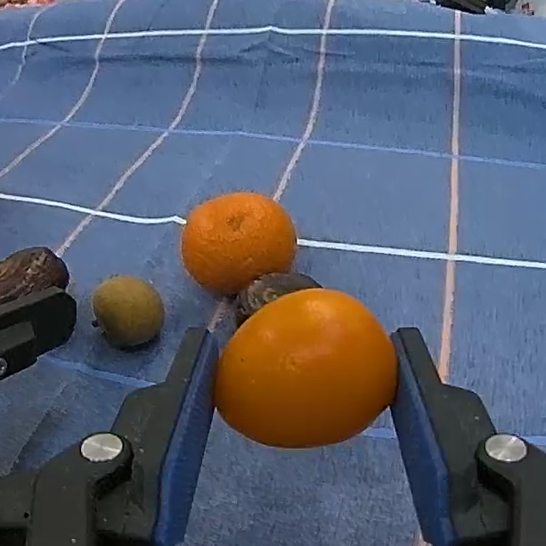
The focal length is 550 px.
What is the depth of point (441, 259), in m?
0.233
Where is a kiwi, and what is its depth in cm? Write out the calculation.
Pixel: (126, 312)
Endpoints: (109, 278), (149, 345)
Span in the image = √((149 - 109)² + (345 - 278)²) = 78 px
Real span ≈ 2.9 cm
Depth = focal length × real span / span in the image = 550 × 2.9 / 78 = 20.4 cm
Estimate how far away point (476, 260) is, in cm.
23.2
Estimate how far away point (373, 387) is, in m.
0.100
